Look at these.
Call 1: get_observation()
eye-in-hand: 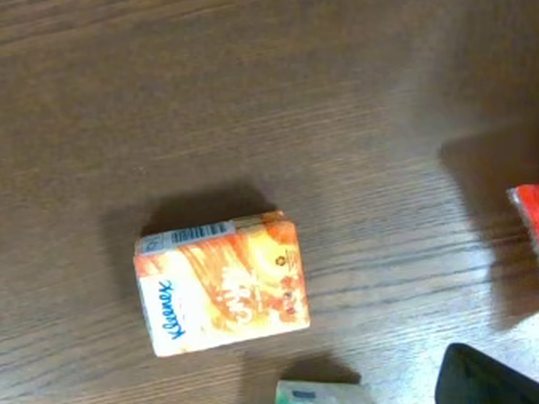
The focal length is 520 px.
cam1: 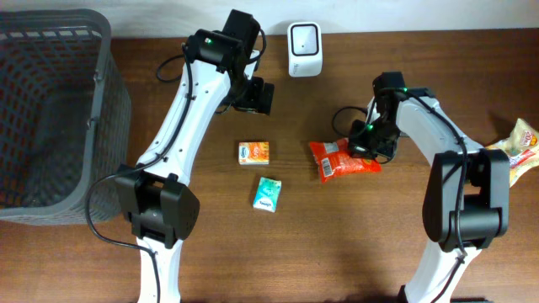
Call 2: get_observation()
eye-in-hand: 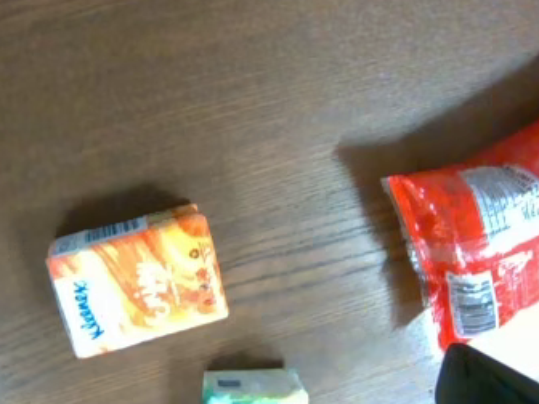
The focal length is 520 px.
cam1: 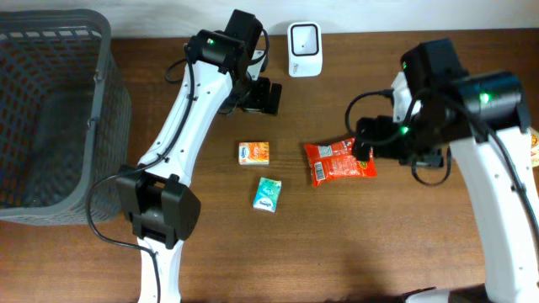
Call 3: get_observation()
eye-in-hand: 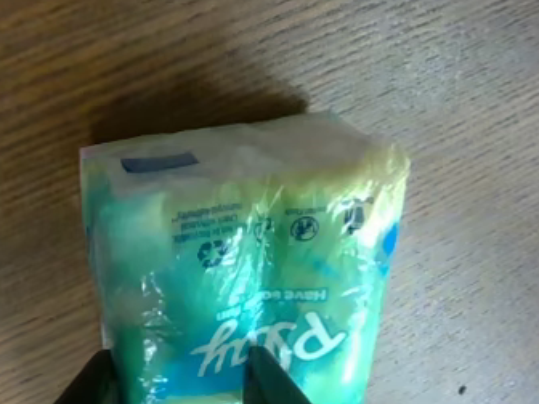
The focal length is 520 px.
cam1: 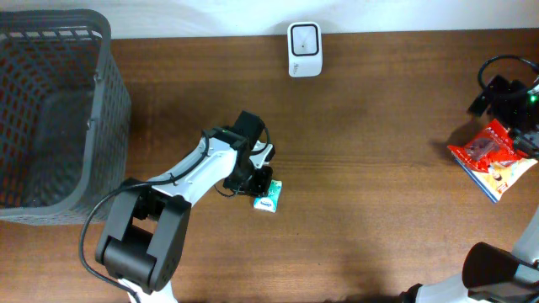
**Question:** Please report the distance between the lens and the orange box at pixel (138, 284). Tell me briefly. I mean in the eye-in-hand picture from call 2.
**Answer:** Looking through the camera, the orange box at pixel (138, 284) is about 234 mm away.

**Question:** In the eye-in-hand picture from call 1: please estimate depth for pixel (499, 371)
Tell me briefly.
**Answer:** Pixel (499, 371) is at a depth of 87 mm.

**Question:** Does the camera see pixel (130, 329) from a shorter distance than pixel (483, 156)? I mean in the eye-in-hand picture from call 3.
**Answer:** yes

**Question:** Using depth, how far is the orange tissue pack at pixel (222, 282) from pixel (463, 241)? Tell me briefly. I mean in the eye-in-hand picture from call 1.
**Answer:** From the orange tissue pack at pixel (222, 282) to pixel (463, 241) it is 131 mm.

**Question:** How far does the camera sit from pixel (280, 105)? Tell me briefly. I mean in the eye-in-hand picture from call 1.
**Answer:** The range from the camera to pixel (280, 105) is 251 mm.

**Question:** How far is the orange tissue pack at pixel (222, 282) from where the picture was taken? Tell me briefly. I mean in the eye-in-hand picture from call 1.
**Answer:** The orange tissue pack at pixel (222, 282) has a depth from the camera of 240 mm.

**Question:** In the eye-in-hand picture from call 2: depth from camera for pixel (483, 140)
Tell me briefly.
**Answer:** The z-distance from the camera to pixel (483, 140) is 302 mm.

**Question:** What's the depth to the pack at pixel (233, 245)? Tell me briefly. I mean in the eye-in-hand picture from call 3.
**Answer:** The depth of the pack at pixel (233, 245) is 79 mm.

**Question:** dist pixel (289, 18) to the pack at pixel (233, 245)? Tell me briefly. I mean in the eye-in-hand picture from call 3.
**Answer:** From pixel (289, 18) to the pack at pixel (233, 245) it is 46 mm.

